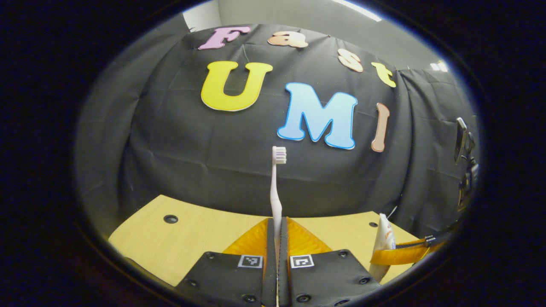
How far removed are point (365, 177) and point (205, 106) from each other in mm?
941

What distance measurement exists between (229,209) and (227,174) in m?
0.203

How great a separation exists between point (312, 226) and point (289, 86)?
0.696m

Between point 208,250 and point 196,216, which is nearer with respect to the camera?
point 208,250

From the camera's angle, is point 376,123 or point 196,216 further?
point 376,123

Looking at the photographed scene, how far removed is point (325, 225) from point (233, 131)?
597 millimetres

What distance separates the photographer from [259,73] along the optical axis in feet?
1.801

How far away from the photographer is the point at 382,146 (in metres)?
0.617

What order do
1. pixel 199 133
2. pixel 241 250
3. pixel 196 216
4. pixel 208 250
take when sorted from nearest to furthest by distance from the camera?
pixel 241 250, pixel 208 250, pixel 196 216, pixel 199 133

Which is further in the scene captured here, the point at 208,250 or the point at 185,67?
the point at 185,67

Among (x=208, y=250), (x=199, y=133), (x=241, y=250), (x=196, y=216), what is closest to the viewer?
(x=241, y=250)

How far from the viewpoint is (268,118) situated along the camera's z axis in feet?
1.870

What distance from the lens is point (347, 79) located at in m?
0.588

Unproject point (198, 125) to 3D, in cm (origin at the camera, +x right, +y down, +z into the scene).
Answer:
(-33.8, -15.5, 52.9)

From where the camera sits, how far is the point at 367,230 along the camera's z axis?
0.402 metres

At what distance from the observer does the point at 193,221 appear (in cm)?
36.6

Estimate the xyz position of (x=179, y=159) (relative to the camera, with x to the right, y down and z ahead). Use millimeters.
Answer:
(-437, 16, 526)

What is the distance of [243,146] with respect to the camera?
0.565m

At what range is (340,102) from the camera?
0.588 metres

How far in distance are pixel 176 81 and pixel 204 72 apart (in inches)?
6.60

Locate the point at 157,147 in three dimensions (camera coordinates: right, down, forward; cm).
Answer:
(-58.3, -4.8, 49.9)

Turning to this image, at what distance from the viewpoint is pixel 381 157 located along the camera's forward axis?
62.2cm

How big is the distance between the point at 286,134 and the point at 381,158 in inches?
23.56
